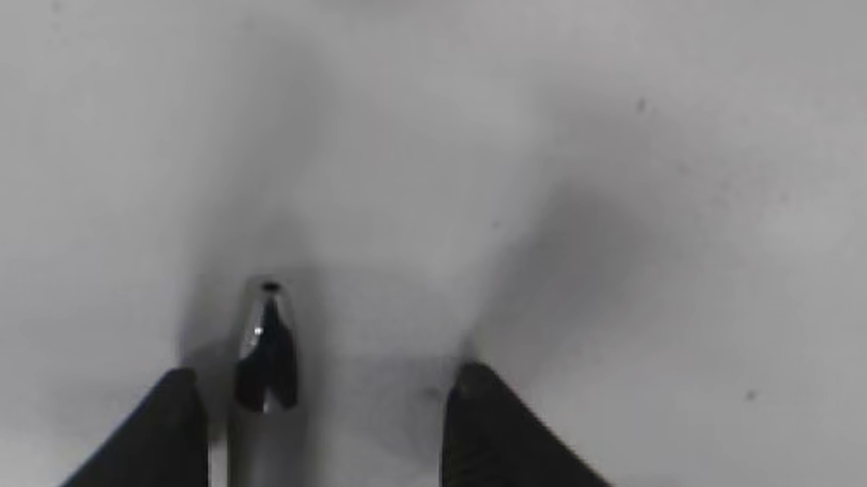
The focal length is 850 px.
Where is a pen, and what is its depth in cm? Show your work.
Location: (266, 411)
Opposite edges: (229, 471), (301, 472)
Apparent size = sqrt((301 - 229)**2 + (472 - 471)**2) = 72 px
Physical size ~ 1.0 cm
Depth = focal length * physical size / apparent size = 850 * 1.0 / 72 = 11.8 cm
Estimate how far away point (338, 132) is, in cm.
10.5
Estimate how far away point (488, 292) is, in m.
0.113
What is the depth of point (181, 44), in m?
0.101
